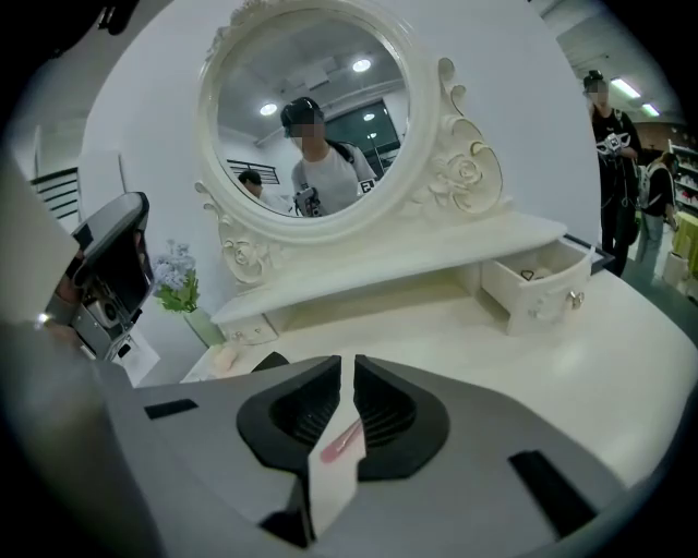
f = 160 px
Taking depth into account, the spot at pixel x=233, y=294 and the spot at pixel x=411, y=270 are 52 cm apart.
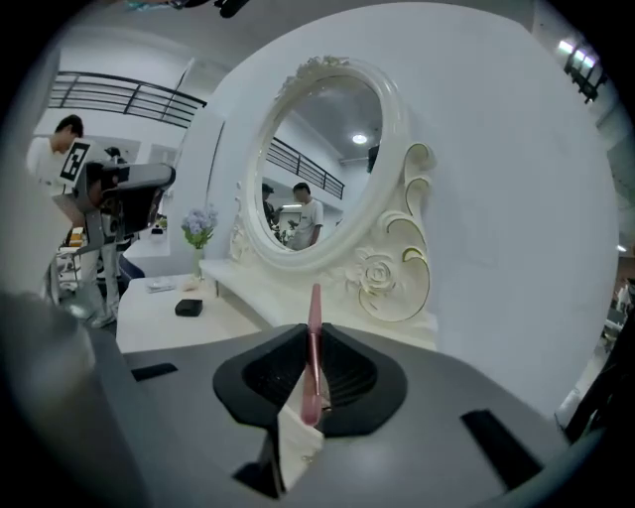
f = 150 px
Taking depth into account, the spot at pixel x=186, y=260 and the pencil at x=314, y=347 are 126 cm apart.
